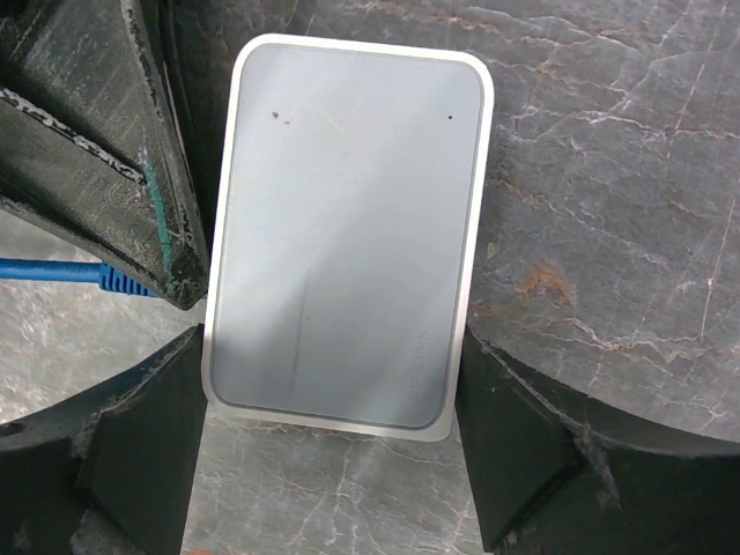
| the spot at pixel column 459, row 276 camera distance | 13.1 cm |
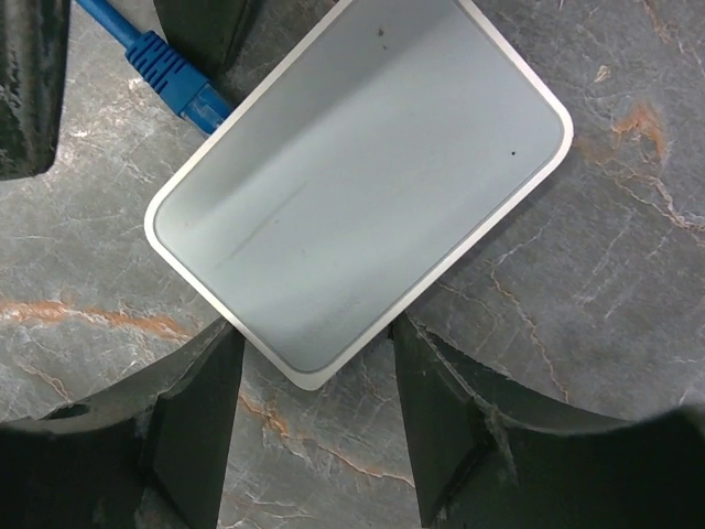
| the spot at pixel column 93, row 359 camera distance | 15.3 cm |
